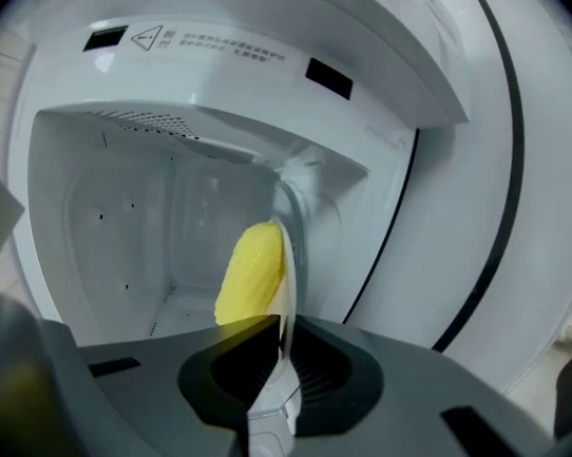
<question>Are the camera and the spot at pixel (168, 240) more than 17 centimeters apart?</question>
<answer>Yes.</answer>
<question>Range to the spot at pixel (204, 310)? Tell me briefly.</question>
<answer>Roughly 27.8 centimeters from the viewpoint.</answer>
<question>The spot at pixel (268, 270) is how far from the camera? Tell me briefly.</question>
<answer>Roughly 11.1 centimeters.</answer>
